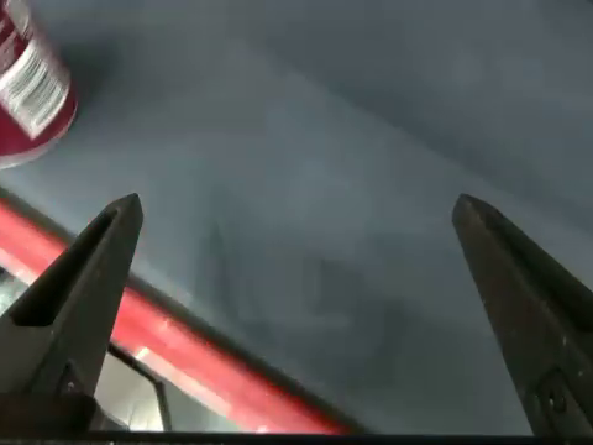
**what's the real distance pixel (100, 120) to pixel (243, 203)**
0.082 m.

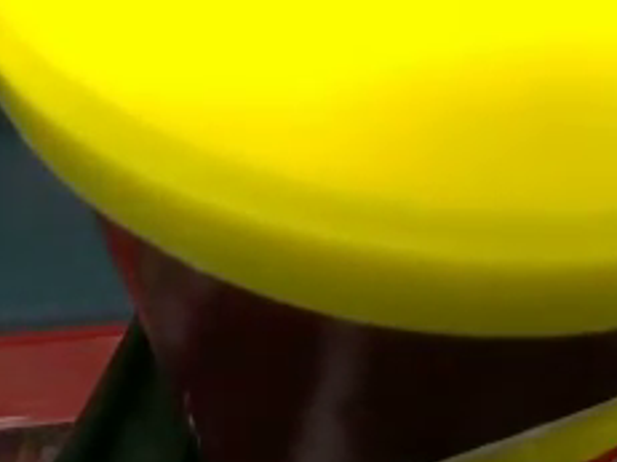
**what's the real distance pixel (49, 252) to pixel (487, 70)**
0.359 m.

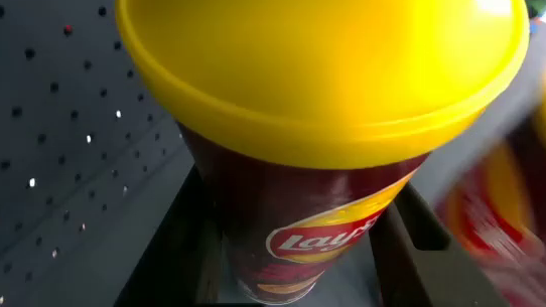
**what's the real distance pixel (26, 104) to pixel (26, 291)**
0.156 m.

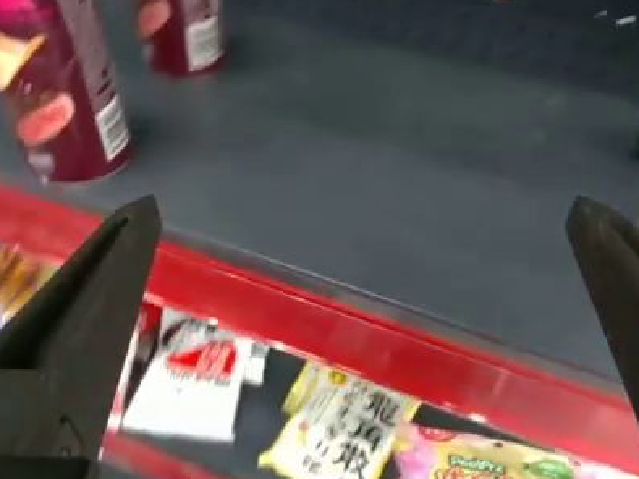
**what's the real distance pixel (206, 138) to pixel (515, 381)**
0.250 m.

